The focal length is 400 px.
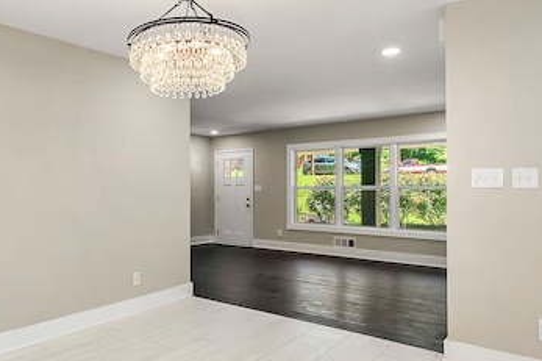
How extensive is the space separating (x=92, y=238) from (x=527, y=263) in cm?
314

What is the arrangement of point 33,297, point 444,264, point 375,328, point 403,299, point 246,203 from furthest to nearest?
point 246,203 → point 444,264 → point 403,299 → point 375,328 → point 33,297

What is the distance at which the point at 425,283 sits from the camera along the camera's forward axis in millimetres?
5539

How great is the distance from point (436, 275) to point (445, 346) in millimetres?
3240

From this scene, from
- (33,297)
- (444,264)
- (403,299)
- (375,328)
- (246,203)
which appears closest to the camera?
(33,297)

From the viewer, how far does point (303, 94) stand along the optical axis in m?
5.41

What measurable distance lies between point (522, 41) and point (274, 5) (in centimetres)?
154

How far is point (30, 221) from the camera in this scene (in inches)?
110

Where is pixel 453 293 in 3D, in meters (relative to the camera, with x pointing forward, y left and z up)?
(3.00, -1.19, -0.78)

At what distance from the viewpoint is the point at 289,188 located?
7911mm

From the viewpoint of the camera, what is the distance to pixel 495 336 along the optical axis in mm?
2890

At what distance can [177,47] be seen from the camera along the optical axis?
197cm

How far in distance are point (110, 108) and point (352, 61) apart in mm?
2387

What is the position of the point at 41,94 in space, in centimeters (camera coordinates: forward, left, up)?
(291, 184, 70)

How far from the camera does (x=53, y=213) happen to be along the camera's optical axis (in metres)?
2.96

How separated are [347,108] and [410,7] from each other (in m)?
3.32

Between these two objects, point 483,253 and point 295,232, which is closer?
point 483,253

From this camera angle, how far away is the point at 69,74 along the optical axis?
10.3 feet

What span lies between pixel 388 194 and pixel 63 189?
5.60m

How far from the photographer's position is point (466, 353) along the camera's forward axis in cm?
295

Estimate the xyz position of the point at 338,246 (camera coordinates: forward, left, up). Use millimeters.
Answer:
(7522, -1115, -1206)

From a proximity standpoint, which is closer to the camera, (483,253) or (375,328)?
(483,253)
